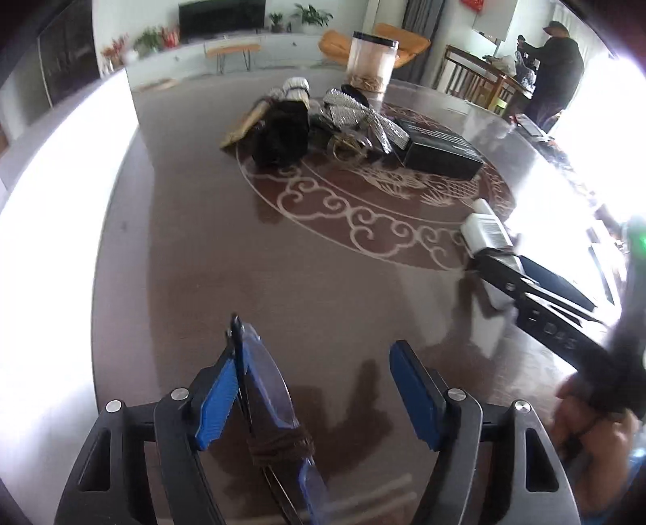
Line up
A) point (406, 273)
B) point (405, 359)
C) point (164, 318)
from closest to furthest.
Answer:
point (405, 359) → point (164, 318) → point (406, 273)

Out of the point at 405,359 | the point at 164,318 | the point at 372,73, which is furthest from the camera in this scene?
the point at 372,73

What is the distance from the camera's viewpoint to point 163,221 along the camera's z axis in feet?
0.50

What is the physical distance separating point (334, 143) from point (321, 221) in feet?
0.27

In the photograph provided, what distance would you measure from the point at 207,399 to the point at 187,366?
2.09 inches

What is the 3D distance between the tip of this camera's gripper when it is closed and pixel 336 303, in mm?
26

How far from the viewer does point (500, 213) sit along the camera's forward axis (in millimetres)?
211

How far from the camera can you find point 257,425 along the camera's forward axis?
0.308ft

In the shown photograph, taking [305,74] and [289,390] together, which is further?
[305,74]

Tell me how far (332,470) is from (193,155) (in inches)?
10.43

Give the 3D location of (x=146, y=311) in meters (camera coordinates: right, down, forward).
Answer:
(-0.101, 0.018, 0.121)

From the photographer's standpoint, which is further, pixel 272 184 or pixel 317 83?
pixel 317 83

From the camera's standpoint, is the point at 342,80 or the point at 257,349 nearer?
the point at 257,349

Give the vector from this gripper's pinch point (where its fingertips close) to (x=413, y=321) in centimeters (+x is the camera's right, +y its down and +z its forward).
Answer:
(5.8, -1.1, 0.9)

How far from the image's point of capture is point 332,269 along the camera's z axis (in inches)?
5.88

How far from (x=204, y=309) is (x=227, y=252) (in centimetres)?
3.9

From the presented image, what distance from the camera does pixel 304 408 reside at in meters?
0.11

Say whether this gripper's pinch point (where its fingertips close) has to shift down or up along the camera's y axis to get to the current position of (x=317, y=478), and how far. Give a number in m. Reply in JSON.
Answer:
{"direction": "down", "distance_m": 0.057}

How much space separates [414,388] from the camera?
0.270 ft

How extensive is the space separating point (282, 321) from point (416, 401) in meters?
0.08

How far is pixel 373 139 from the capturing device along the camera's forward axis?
19.3 centimetres

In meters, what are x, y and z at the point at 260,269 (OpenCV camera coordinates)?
(-0.033, -0.007, 0.143)

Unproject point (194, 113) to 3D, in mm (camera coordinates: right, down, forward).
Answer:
(-162, -221, 242)

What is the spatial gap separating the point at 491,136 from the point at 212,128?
0.52m

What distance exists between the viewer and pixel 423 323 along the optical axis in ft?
0.46

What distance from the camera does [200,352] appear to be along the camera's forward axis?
0.383 ft

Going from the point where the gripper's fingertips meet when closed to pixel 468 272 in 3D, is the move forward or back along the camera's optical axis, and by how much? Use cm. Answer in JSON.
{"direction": "forward", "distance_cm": 3.2}
